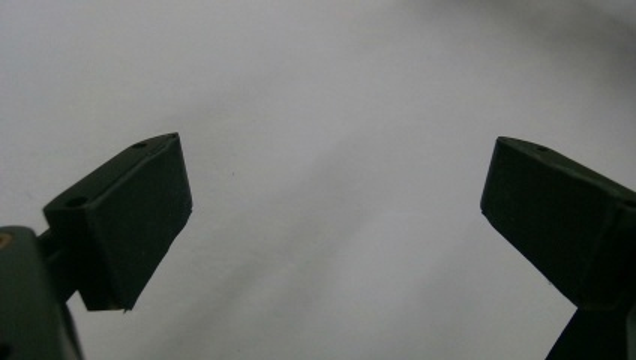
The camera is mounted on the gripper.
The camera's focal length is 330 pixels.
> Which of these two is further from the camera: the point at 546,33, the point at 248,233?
The point at 546,33 lies farther out.
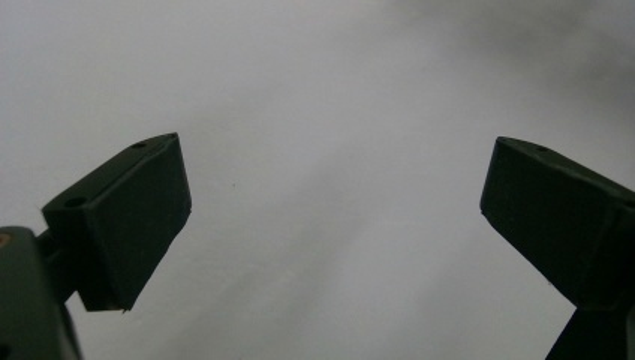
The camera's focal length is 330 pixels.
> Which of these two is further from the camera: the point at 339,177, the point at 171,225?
The point at 339,177 lies farther out.
